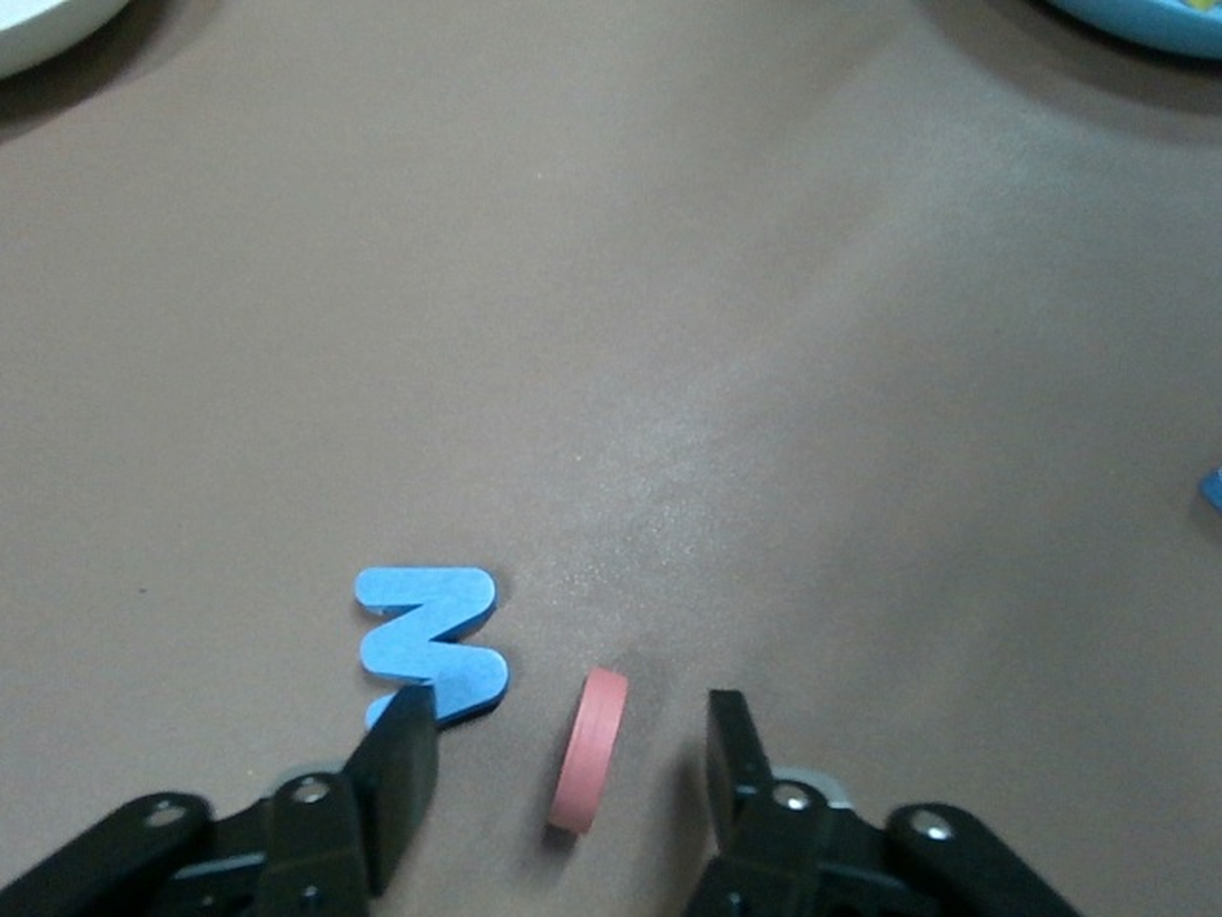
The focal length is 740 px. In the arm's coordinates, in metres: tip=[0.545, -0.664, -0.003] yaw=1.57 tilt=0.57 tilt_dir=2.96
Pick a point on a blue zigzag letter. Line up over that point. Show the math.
Blue zigzag letter: at (432, 646)
Where the gripper would land: (570, 746)
Gap right in the image ≈ -0.031 m
Gap up in the image ≈ 0.020 m
Image right, in the arm's axes = (cos(yaw), sin(yaw)) = (cos(1.57), sin(1.57)) = (0.001, 1.000)
Image up, in the arm's axes = (-sin(yaw), cos(yaw)) = (-1.000, 0.001)
Move = gap right × image right + gap up × image up = -0.031 × (0.001, 1.000) + 0.020 × (-1.000, 0.001) = (-0.020, -0.031) m
Goal = tip + move = (0.545, -0.664) + (-0.020, -0.031) = (0.525, -0.695) m
Length of the move = √((-0.020)² + (-0.031)²) = 0.037 m
Lined up already (within 0.02 m)? 0.037 ≥ 0.02, so no
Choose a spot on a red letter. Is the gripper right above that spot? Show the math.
Red letter: at (589, 749)
Where the gripper would land: (570, 746)
Gap right in the image ≈ 0.002 m
Gap up in the image ≈ -0.004 m
Image right, in the arm's axes = (cos(yaw), sin(yaw)) = (cos(1.57), sin(1.57)) = (0.001, 1.000)
Image up, in the arm's axes = (-sin(yaw), cos(yaw)) = (-1.000, 0.001)
Move = gap right × image right + gap up × image up = 0.002 × (0.001, 1.000) + (-0.004) × (-1.000, 0.001) = (0.004, 0.002) m
Goal = tip + move = (0.545, -0.664) + (0.004, 0.002) = (0.549, -0.662) m
Length of the move = √(0.004² + 0.002²) = 0.004 m
Lined up (within 0.02 m)? 0.004 < 0.02, so yes
